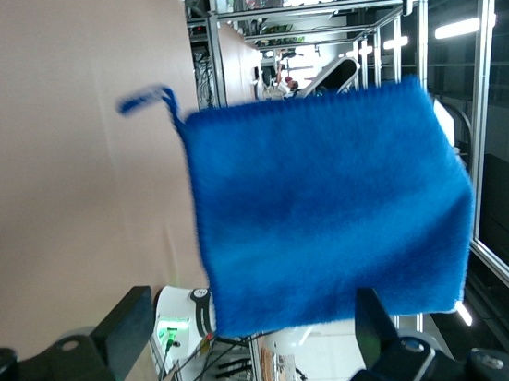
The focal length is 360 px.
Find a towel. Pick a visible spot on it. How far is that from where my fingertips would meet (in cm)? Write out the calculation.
Where the fingertips would meet: pixel (253, 309), depth: about 16.4 cm
Towel: pixel (330, 196), depth: about 19.3 cm
Forward = object depth - fingertip depth = 19.3 - 16.4 = 2.9 cm
Right of the fingertips: about 3.9 cm
Down from the fingertips: about -5.1 cm
Distance = sqrt(forward^2 + right^2 + down^2) = sqrt(2.9^2 + 3.9^2 + (-5.1)^2) = 7.0 cm
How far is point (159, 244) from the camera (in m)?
1.019
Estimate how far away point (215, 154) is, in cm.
18.9
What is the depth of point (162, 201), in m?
1.072
